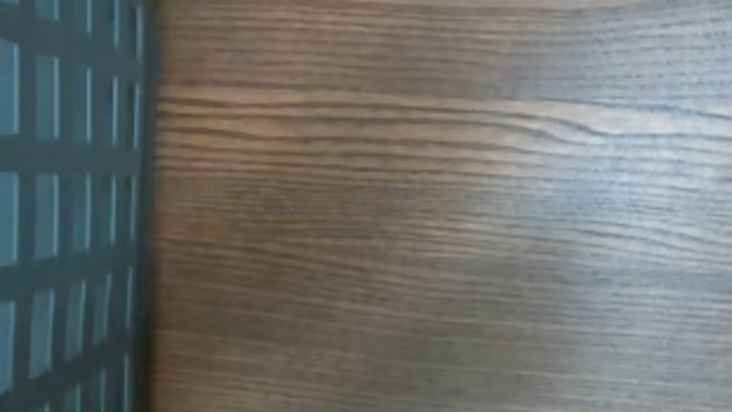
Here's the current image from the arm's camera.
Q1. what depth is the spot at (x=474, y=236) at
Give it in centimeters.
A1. That's 33.8 centimeters.

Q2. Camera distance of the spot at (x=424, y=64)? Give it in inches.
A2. 13.4 inches from the camera.

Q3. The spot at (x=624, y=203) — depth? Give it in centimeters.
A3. Depth: 32.6 centimeters.

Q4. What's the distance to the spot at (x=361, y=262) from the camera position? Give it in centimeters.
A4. Its depth is about 34.8 centimeters.

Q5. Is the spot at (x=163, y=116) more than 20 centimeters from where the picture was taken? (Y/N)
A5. Y

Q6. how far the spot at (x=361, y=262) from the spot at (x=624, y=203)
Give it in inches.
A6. They're about 4.7 inches apart.

